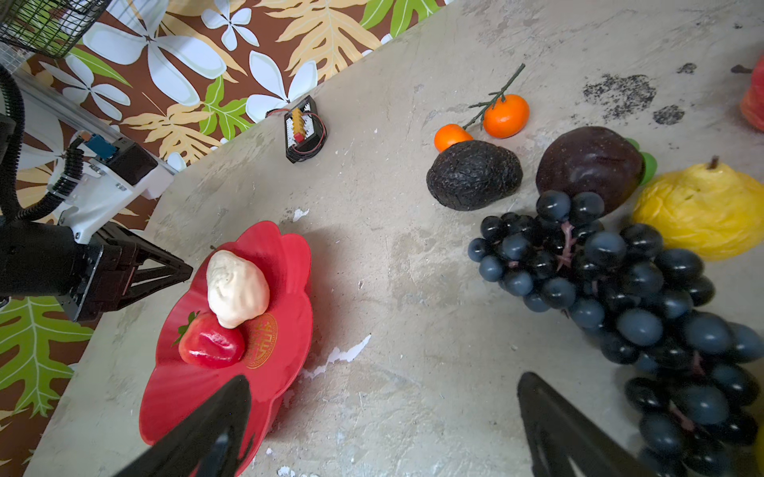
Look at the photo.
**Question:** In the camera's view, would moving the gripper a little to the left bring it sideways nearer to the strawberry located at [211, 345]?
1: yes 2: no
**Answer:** 1

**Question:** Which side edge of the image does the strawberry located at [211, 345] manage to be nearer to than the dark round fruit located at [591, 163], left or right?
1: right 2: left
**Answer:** 2

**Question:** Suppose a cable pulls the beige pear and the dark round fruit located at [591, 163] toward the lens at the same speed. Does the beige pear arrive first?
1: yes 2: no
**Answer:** 2

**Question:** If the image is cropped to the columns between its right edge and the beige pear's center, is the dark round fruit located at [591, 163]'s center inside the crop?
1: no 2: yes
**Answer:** 2

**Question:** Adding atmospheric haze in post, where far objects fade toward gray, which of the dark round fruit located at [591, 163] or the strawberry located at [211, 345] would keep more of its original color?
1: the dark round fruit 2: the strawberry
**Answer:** 1

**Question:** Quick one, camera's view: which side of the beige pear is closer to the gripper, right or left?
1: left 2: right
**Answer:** 2

